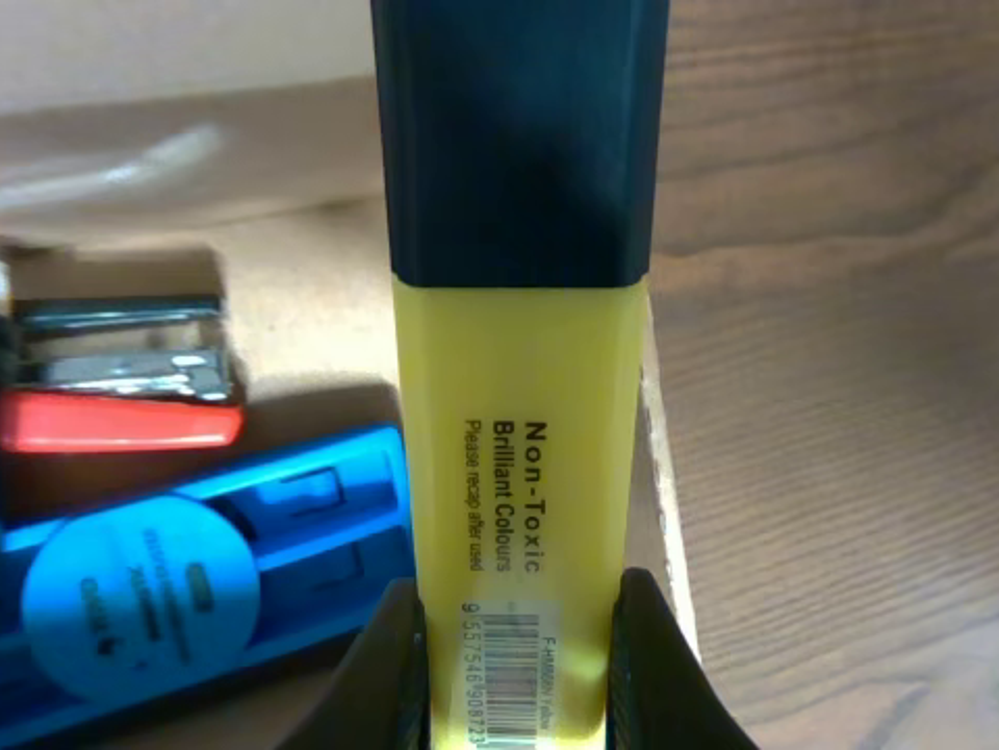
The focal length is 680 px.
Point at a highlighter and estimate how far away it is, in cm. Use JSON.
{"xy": [519, 80], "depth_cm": 5.6}
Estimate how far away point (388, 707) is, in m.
0.06
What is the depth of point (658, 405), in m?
0.24
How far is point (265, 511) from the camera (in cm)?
18.0
